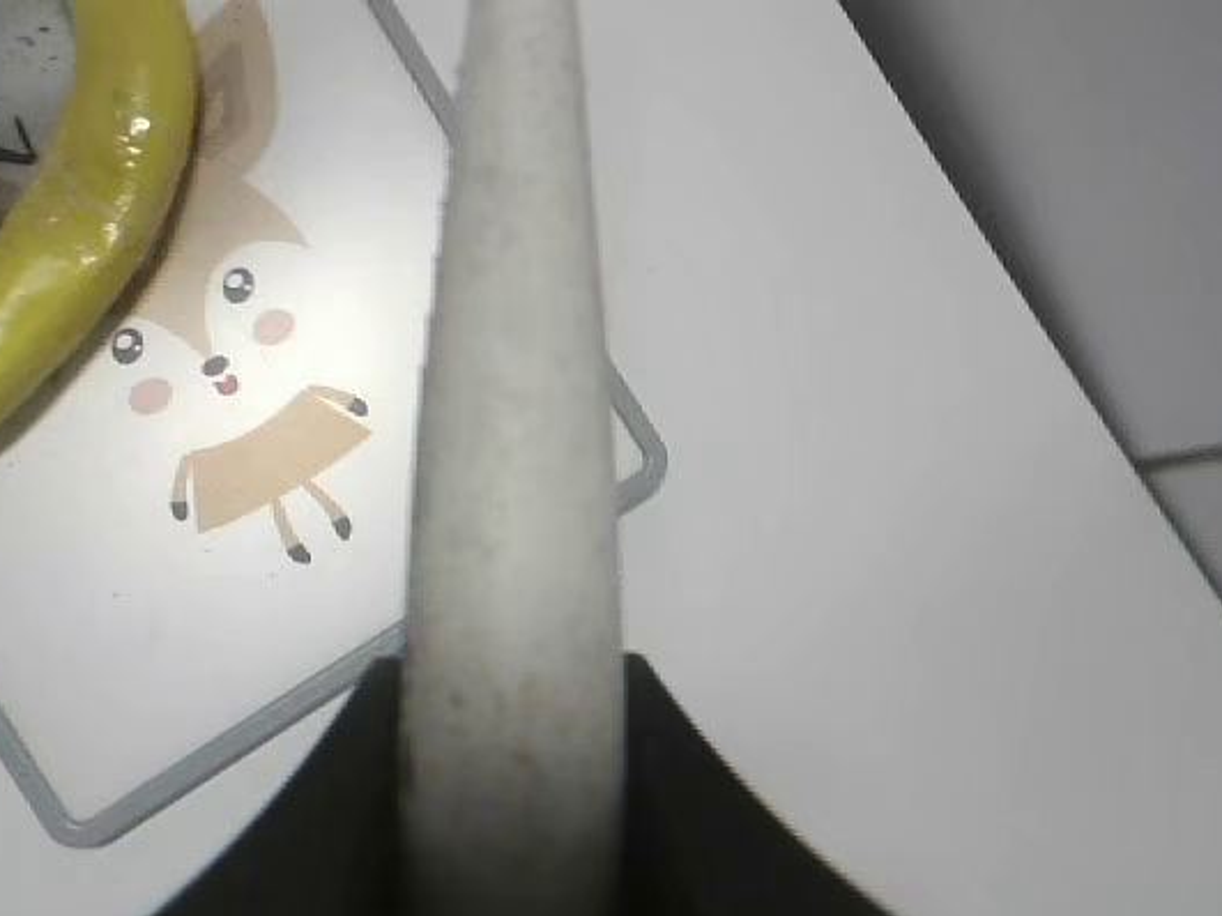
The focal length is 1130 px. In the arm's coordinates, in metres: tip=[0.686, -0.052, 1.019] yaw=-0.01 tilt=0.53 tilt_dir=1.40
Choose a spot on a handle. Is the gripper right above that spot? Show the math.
Handle: pixel (507, 461)
Where the gripper would land: (511, 746)
Offset right in the image ≈ -0.004 m
Offset up in the image ≈ 0.026 m
Image right, in the arm's axes = (cos(yaw), sin(yaw)) = (cos(-0.01), sin(-0.01)) = (1.000, -0.010)
Image up, in the arm's axes = (-sin(yaw), cos(yaw)) = (0.010, 1.000)
Move = offset right × image right + offset up × image up = -0.004 × (1.000, -0.010) + 0.026 × (0.010, 1.000) = (-0.004, 0.026) m
New position = tip + move = (0.686, -0.052) + (-0.004, 0.026) = (0.682, -0.026) m
Distance to move = √((-0.004)² + 0.026²) = 0.026 m
Lined up (within 0.02 m)? 0.026 ≥ 0.02, so no
